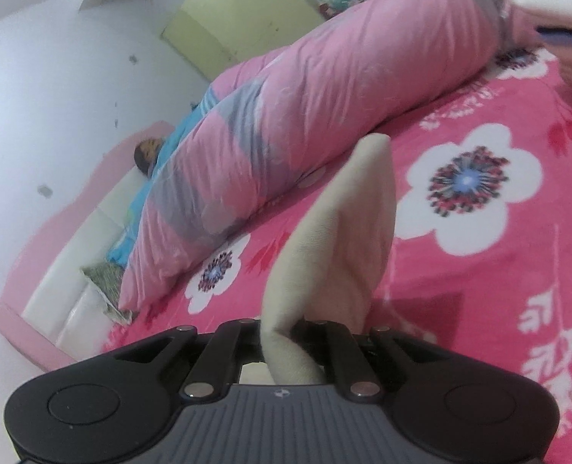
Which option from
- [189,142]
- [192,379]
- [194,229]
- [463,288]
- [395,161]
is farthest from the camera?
[194,229]

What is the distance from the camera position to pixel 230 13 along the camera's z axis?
1.603 m

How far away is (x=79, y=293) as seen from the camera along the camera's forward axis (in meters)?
0.961

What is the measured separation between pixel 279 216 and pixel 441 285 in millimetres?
466

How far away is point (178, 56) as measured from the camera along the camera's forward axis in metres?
1.938

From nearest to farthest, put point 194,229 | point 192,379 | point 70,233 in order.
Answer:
point 192,379 < point 194,229 < point 70,233

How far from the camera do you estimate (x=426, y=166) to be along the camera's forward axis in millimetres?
430

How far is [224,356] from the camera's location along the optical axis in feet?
0.243

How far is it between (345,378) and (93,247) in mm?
1347

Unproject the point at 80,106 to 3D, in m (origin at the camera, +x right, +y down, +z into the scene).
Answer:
(-1.211, -0.756, 1.242)

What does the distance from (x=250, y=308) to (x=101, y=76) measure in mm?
1859

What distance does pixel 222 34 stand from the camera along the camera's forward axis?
172.4cm

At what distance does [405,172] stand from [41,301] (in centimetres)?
132.2

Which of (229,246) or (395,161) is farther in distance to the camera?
(229,246)

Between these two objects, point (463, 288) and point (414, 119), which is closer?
point (463, 288)

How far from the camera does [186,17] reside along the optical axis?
5.373 ft

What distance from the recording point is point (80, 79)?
1260 mm

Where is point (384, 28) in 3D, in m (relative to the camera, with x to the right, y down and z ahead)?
(0.188, -0.389, 0.417)

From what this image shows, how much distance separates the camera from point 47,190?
1020 millimetres

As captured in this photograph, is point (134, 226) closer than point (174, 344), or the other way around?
point (174, 344)

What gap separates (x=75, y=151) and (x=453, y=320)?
1.683m

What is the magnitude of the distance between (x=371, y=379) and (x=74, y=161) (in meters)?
1.637

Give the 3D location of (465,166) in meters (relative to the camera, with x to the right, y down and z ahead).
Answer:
(0.271, -0.101, 0.363)
